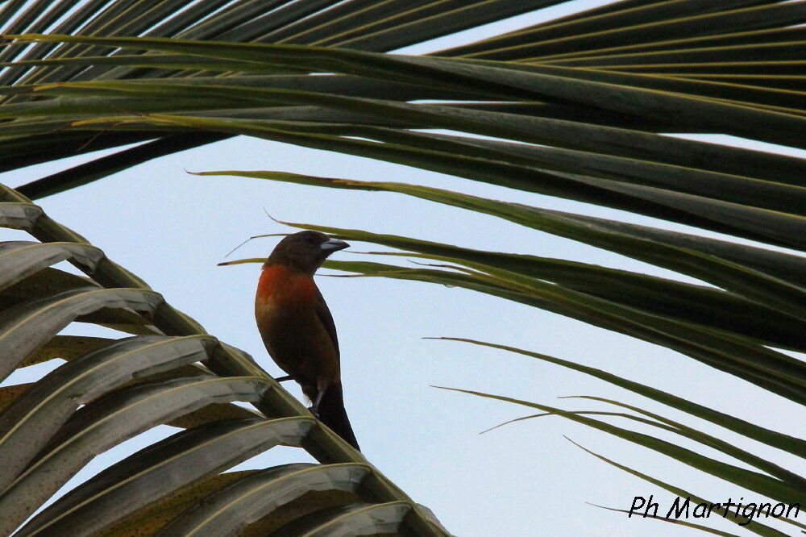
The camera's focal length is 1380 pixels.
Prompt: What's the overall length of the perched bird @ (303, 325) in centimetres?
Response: 16.5 centimetres

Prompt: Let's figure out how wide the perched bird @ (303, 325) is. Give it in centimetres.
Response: 5.5 centimetres

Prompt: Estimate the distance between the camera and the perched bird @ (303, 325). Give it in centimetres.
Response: 101.3 centimetres

